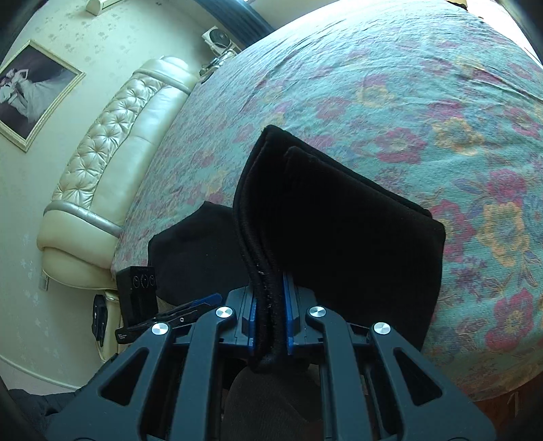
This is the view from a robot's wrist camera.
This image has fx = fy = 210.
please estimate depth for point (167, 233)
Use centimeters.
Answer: 52.5 centimeters
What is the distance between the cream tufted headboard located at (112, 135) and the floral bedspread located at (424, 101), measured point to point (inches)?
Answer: 65.9 inches
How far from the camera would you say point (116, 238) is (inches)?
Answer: 39.5 inches
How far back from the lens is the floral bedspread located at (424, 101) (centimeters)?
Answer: 24.1 centimeters
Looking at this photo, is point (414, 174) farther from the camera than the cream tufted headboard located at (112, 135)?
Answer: no
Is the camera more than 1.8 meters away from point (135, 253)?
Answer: no
